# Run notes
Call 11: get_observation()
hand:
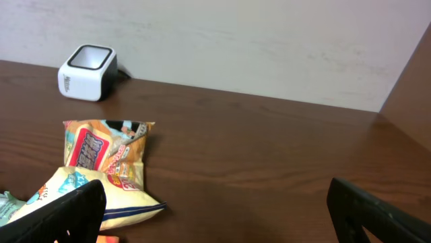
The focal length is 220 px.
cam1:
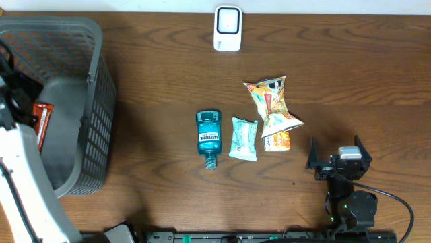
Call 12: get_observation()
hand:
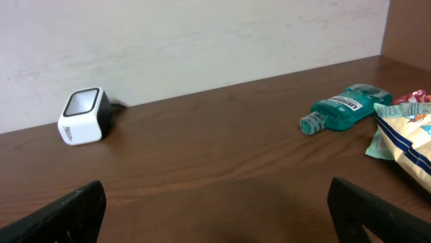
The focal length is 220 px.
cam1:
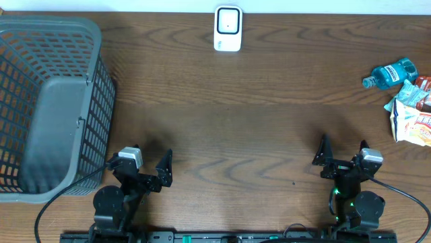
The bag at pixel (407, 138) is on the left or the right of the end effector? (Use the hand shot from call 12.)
Right

